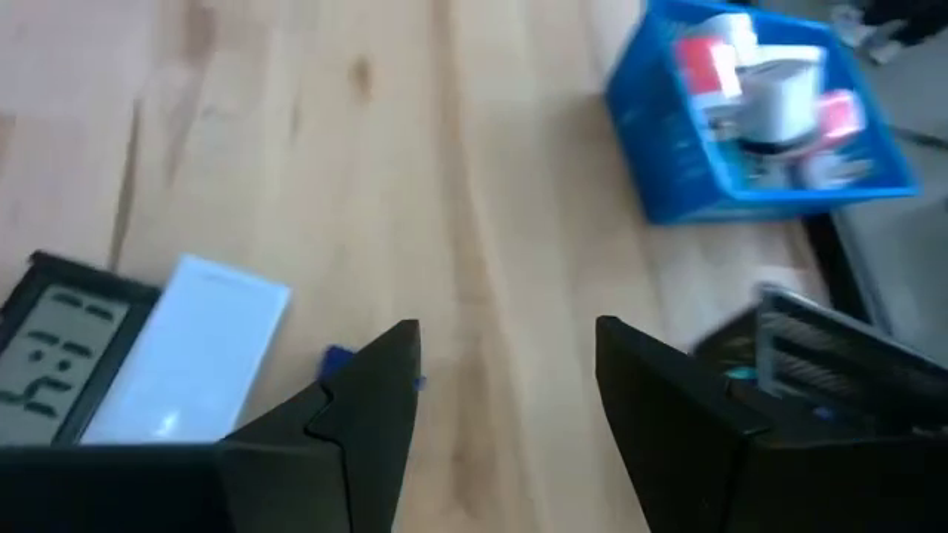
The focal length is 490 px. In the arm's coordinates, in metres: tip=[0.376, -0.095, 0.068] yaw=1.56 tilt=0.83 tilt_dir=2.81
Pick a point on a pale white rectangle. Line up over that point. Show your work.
Pale white rectangle: pixel (196, 351)
Going straight down, the gripper lands at: (427, 399)
Offset right in the picture ≈ -0.077 m
Offset up in the picture ≈ 0.007 m
Picture right, in the arm's axes = (cos(yaw), sin(yaw)) = (cos(1.56), sin(1.56)) = (0.011, 1.000)
Picture up, in the arm's axes = (-sin(yaw), cos(yaw)) = (-1.000, 0.011)
Move = offset right · picture right + offset up · picture up = -0.077 · (0.011, 1.000) + 0.007 · (-1.000, 0.011) = (-0.008, -0.077) m
Target = tip + move = (0.376, -0.095) + (-0.008, -0.077) = (0.368, -0.172) m
Distance to move = √((-0.008)² + (-0.077)²) = 0.077 m
Lined up to begin with (within 0.02 m)? 0.077 ≥ 0.02, so no
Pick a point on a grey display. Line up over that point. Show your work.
Grey display: pixel (55, 364)
Going straight down, the gripper lands at: (427, 399)
Offset right in the picture ≈ -0.112 m
Offset up in the picture ≈ 0.001 m
Picture right, in the arm's axes = (cos(yaw), sin(yaw)) = (cos(1.56), sin(1.56)) = (0.011, 1.000)
Picture up, in the arm's axes = (-sin(yaw), cos(yaw)) = (-1.000, 0.011)
Move = offset right · picture right + offset up · picture up = -0.112 · (0.011, 1.000) + 0.001 · (-1.000, 0.011) = (-0.002, -0.112) m
Target = tip + move = (0.376, -0.095) + (-0.002, -0.112) = (0.374, -0.207) m
Distance to move = √((-0.002)² + (-0.112)²) = 0.112 m
Lined up to begin with (within 0.02 m)? 0.112 ≥ 0.02, so no
